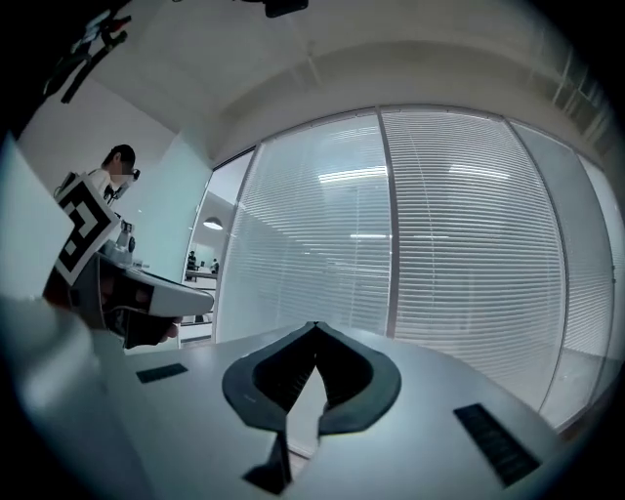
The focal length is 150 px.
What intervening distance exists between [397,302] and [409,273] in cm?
11.7

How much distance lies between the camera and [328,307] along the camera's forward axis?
61.0cm

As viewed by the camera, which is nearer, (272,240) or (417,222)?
(417,222)

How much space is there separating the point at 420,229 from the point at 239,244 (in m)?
1.047

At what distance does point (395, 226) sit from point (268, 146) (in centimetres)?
134.6

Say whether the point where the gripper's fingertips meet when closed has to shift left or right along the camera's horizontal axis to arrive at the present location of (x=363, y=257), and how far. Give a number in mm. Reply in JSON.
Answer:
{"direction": "right", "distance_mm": 223}

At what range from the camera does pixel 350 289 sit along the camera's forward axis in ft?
1.953

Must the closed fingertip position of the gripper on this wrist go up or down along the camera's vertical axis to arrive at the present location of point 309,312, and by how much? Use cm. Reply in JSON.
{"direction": "down", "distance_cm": 24.2}

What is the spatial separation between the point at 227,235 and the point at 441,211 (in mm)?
1317

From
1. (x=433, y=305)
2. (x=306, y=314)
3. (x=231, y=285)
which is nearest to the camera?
(x=433, y=305)

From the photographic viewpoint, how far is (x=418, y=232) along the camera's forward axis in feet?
1.729

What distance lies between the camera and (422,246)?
507 millimetres

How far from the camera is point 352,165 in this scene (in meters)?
0.762

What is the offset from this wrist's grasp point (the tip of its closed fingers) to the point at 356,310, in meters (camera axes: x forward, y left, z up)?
(0.452, -0.184, -0.199)

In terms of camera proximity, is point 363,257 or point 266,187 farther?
point 266,187

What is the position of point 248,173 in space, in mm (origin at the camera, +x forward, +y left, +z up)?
(1174, 575, 666)

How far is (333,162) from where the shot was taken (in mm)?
824

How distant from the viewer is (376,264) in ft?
1.895

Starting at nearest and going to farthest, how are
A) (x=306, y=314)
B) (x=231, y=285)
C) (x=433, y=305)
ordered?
1. (x=433, y=305)
2. (x=306, y=314)
3. (x=231, y=285)

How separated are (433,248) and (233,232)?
1203mm

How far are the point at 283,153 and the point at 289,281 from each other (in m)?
1.004

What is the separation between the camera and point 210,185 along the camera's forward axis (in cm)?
168.9

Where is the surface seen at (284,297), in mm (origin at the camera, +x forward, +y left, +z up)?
(708, 142, -247)

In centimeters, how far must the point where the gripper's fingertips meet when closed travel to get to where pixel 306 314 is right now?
58.9

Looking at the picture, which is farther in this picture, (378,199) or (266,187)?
(266,187)

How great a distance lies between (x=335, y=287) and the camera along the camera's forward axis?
624 mm

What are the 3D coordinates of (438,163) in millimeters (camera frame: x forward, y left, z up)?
(541, -626, 420)
